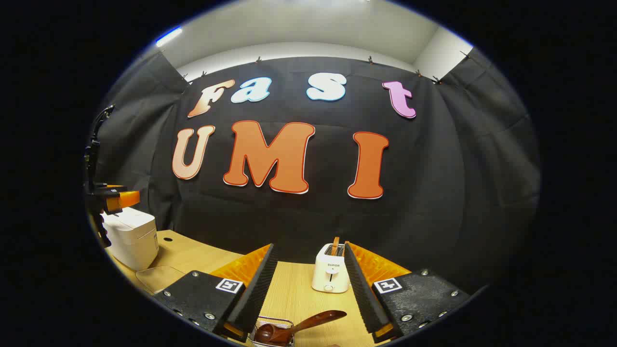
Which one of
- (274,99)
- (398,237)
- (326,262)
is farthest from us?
(274,99)

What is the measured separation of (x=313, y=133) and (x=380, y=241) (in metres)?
0.602

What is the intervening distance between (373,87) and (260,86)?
1.910 ft

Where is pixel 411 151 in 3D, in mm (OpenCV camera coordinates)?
(462, -132, 583)

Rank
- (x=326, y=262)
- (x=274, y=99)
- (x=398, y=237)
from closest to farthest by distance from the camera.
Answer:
(x=326, y=262) < (x=398, y=237) < (x=274, y=99)

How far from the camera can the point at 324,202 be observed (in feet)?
1.913

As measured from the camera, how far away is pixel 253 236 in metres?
0.592

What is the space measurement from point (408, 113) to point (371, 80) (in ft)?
0.894

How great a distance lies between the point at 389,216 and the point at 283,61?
3.545 ft

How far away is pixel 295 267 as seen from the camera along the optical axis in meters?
0.555

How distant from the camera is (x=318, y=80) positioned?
0.634m

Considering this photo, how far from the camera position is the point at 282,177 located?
0.581 m

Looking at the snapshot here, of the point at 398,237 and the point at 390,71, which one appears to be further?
the point at 390,71

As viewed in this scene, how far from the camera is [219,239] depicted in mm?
594

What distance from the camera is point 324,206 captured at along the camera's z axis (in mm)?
583

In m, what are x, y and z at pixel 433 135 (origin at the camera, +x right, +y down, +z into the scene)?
(0.614, -0.238, 0.561)

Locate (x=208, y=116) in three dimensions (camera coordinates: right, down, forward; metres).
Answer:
(-0.538, -0.365, 0.626)

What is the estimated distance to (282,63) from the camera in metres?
0.651

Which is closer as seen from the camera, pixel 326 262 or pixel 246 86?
pixel 326 262

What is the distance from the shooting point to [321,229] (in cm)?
58.5

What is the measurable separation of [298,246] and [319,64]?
105.9cm

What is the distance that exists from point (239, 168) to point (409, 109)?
886 millimetres

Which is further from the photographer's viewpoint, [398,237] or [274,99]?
[274,99]
